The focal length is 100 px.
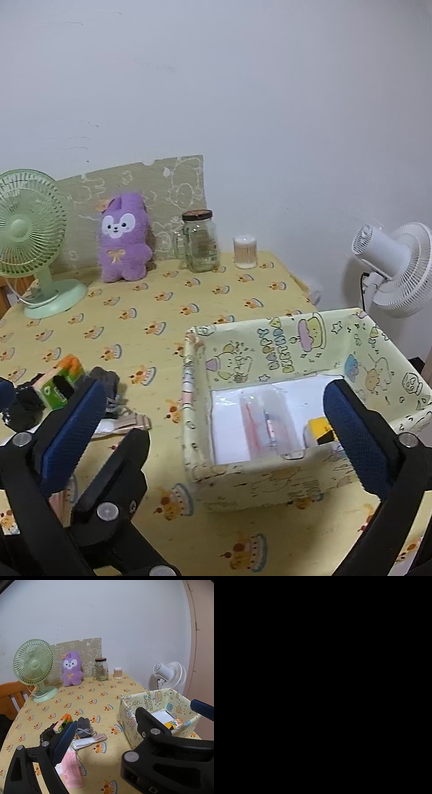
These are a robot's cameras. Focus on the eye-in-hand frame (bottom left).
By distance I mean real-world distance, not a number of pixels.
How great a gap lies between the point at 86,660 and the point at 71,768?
0.652 m

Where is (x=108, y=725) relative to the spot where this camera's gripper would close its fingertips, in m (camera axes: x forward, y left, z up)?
(0.182, 0.003, -0.078)

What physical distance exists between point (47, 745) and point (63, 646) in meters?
0.681

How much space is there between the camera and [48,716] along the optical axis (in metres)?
0.361

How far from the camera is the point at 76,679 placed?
23.90 inches

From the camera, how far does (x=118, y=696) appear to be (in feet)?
1.525

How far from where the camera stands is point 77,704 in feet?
1.406

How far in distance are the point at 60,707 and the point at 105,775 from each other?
34.4 cm

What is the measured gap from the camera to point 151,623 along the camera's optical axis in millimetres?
680

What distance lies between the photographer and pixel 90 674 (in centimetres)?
74.3

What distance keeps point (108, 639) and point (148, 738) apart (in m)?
0.720

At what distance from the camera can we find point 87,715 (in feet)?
1.179

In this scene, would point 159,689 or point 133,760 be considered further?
point 159,689

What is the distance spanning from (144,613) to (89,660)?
0.597m

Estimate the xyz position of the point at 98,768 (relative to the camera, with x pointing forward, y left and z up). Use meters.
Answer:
(0.179, 0.022, -0.186)

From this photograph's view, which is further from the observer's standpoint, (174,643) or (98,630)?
(174,643)

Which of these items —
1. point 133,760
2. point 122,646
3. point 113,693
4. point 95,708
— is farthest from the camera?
point 122,646

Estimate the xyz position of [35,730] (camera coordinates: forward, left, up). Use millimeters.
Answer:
(285, 270, -153)

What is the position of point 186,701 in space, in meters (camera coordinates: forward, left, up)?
(0.234, -0.236, -0.039)

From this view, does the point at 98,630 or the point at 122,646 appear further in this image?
the point at 122,646

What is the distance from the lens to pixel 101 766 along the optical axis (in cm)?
18.2

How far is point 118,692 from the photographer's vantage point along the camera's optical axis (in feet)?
1.645

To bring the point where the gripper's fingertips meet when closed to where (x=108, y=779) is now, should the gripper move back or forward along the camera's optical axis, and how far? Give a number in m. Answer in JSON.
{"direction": "forward", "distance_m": 0.023}

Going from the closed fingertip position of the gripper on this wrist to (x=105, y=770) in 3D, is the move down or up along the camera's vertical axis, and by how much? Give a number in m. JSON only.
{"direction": "down", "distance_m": 0.143}

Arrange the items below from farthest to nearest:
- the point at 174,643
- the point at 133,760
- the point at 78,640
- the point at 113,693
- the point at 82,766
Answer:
the point at 174,643, the point at 78,640, the point at 113,693, the point at 82,766, the point at 133,760

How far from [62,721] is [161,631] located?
38.96 inches

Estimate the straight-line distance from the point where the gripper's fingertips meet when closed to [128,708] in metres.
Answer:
0.104
